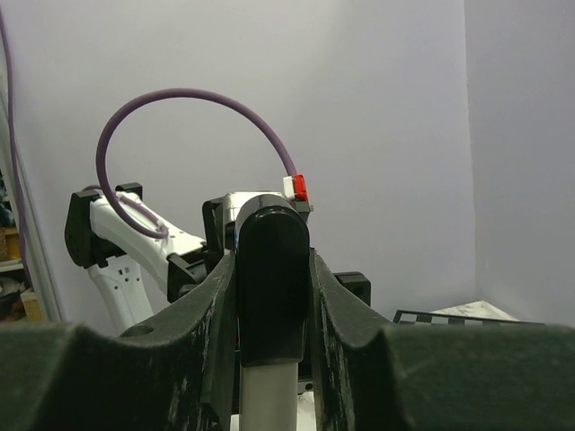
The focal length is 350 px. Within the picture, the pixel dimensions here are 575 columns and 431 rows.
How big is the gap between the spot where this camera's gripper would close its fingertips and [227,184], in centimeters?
67.3

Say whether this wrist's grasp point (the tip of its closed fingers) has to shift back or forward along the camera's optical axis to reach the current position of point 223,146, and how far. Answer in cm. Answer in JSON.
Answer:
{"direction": "forward", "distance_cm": 63.7}

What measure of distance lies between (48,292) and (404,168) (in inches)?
34.24

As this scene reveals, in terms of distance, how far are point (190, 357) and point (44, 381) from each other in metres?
0.036

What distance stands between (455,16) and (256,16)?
0.479m

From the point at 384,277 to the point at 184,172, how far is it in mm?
547

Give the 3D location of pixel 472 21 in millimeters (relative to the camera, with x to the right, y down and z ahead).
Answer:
(436, -470, 834)

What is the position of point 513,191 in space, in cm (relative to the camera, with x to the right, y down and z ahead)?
(51.4, -5.9, 80.3)

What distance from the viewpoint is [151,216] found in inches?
17.70

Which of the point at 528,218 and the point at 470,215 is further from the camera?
the point at 470,215

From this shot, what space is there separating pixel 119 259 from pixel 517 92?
841 mm

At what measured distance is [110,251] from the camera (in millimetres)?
514

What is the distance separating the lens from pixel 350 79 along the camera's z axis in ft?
2.674

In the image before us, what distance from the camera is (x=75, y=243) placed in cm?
50.8

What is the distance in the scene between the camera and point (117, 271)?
1.708 ft

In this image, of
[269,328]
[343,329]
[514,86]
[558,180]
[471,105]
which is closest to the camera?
[343,329]

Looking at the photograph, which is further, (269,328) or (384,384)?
(269,328)

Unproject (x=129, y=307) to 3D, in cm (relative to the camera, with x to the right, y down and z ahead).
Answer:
(-24.0, 13.5, 52.6)

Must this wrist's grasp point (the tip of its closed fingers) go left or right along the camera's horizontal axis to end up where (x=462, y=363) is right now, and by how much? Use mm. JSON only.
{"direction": "right", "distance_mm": 22}

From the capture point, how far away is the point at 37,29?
0.682 metres

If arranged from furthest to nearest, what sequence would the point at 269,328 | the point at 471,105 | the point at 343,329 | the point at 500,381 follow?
the point at 471,105 > the point at 269,328 > the point at 343,329 > the point at 500,381

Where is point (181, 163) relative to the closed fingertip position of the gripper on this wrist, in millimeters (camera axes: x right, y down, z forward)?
(-232, -137, 626)

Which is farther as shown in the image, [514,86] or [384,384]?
[514,86]

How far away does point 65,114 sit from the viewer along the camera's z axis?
0.717 meters

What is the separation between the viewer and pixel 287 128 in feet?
2.646

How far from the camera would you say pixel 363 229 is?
34.82 inches

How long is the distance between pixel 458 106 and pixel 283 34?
46.7cm
